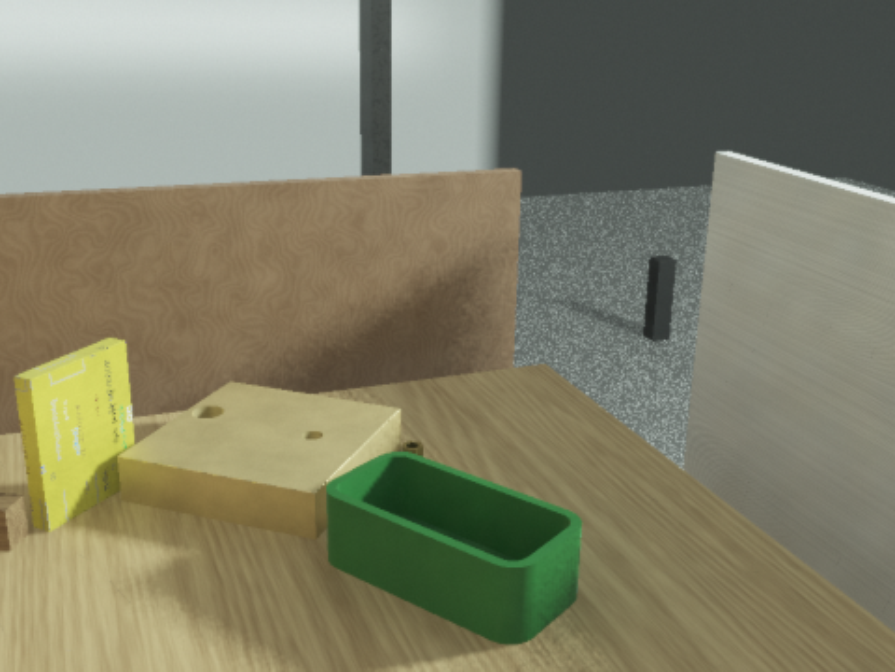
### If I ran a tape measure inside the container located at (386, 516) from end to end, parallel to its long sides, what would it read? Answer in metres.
0.180 m.

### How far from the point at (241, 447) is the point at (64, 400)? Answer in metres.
0.155 m.

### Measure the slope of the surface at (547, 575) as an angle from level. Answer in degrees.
90°.

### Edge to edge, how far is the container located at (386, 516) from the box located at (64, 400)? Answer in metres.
0.223 m.

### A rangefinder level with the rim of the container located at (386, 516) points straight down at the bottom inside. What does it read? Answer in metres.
0.055 m.

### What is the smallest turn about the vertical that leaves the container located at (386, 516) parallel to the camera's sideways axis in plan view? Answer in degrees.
38°.

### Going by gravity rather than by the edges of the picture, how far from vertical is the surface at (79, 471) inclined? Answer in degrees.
0°.

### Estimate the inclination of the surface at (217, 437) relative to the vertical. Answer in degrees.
90°.

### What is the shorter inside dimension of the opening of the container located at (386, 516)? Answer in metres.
0.081 m.

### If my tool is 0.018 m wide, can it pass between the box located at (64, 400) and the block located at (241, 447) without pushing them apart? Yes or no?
No.

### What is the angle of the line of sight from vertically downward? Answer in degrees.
70°.

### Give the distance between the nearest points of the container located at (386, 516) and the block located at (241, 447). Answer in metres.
0.021 m.

